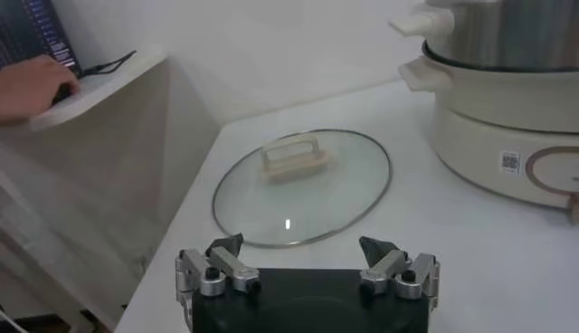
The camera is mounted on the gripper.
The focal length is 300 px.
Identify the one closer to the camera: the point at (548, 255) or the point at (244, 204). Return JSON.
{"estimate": "point at (548, 255)"}

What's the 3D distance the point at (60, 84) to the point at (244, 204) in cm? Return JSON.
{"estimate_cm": 33.7}

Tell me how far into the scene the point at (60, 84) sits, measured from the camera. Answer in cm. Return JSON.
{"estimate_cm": 44.9}

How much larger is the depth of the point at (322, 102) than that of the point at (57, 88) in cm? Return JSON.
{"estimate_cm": 24.1}

